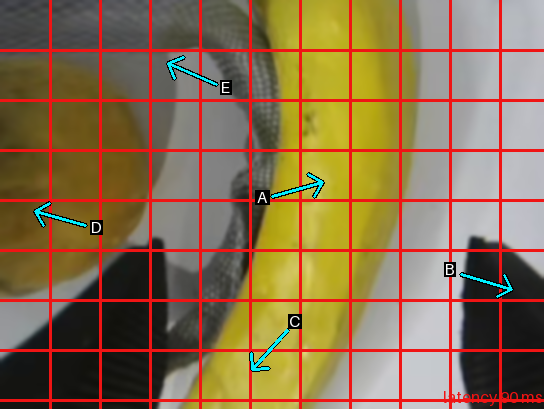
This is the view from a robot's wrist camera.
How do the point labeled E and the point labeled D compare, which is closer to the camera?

the point labeled D

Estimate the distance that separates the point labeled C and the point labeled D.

0.078 m

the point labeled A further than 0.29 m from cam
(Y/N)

N

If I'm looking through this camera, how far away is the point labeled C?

0.219 m

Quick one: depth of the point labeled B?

0.098 m

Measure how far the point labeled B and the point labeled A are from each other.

0.104 m

